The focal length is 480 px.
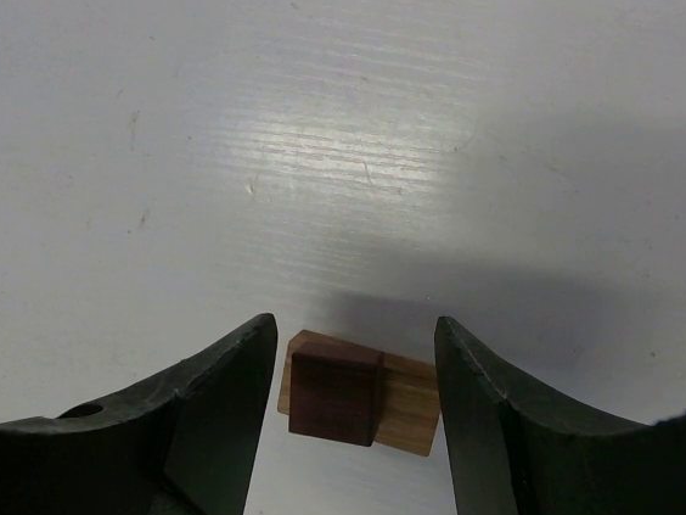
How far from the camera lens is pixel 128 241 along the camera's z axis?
0.204 metres

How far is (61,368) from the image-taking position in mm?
224

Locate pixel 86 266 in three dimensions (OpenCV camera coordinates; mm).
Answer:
(-110, 4, 211)

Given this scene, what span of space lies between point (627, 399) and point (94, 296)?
21.7 centimetres

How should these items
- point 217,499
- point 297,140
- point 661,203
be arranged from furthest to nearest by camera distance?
point 297,140, point 661,203, point 217,499

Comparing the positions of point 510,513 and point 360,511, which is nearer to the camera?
point 510,513

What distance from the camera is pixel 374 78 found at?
0.168 m

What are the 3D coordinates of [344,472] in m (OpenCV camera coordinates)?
(0.001, 0.089, 0.194)

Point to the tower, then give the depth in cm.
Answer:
(355, 392), 15.9 cm

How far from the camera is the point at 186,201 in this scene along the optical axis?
19.4 cm

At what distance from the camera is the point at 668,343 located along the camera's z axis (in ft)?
0.507

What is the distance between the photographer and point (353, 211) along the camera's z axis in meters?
0.177

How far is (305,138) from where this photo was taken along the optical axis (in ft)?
0.582

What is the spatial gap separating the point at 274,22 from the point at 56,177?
11.4cm

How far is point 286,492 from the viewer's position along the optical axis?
20.3 centimetres

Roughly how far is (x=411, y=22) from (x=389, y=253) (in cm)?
8.0

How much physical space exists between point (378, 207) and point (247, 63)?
7.2 centimetres

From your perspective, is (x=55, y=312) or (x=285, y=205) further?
(x=55, y=312)
